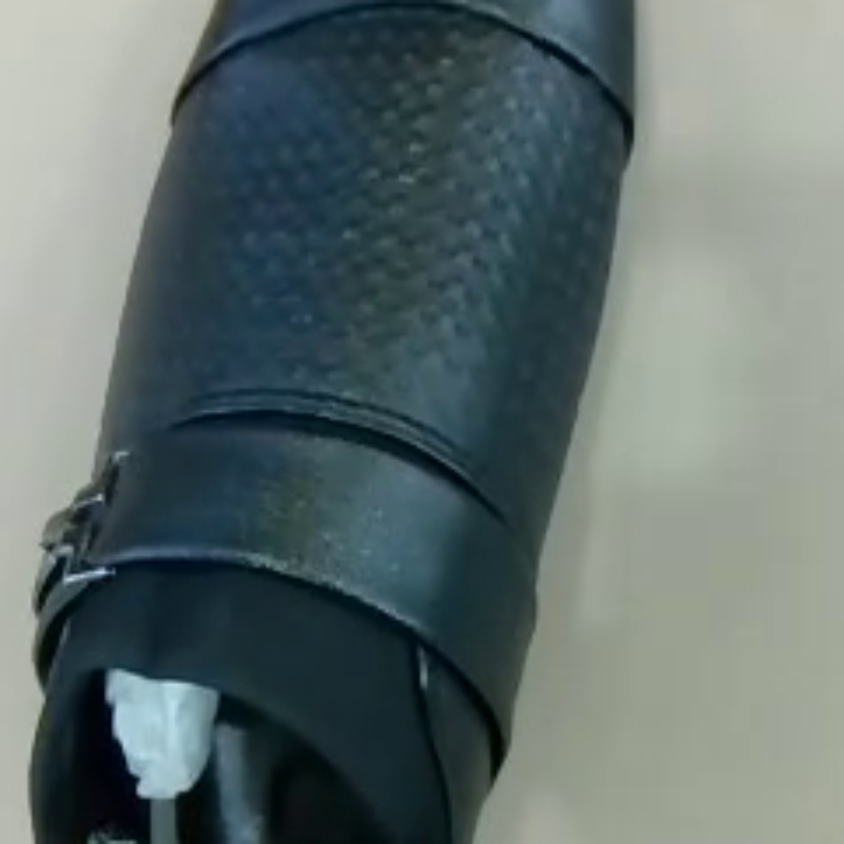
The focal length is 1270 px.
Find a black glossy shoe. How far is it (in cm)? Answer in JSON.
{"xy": [369, 271], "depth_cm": 18.9}
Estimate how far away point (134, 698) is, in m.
0.165
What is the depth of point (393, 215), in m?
0.192
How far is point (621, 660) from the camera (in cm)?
25.6
